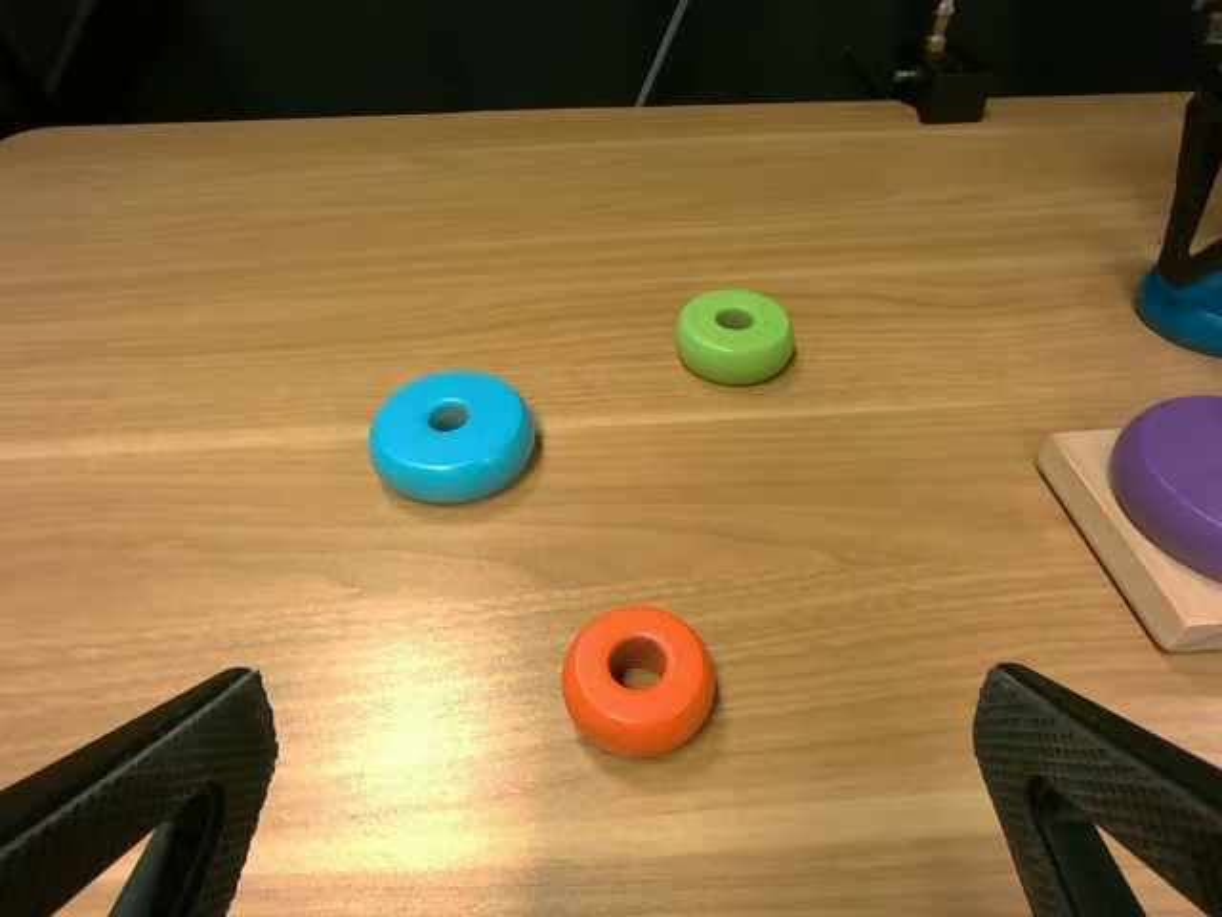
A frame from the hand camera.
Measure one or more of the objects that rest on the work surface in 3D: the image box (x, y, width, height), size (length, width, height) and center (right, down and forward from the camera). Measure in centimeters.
1. orange ring: [561, 606, 153, 151], [4.0, 4.0, 2.1], [0.7, 6.7, 21.4] cm

